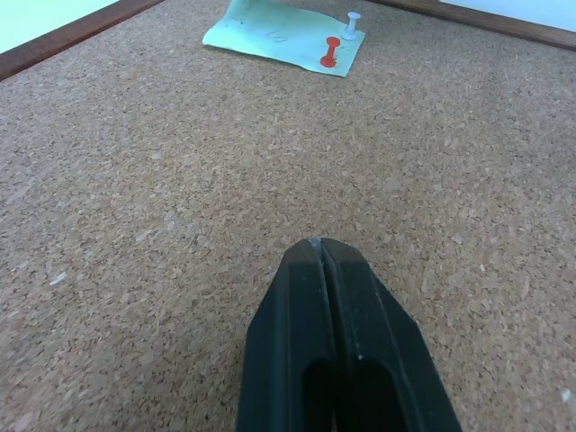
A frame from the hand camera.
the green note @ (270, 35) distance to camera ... 187 mm
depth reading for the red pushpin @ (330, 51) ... 167 mm
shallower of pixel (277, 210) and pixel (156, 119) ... pixel (277, 210)
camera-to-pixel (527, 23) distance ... 197 mm
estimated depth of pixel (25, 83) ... 159 mm
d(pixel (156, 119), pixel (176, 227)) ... 57 mm
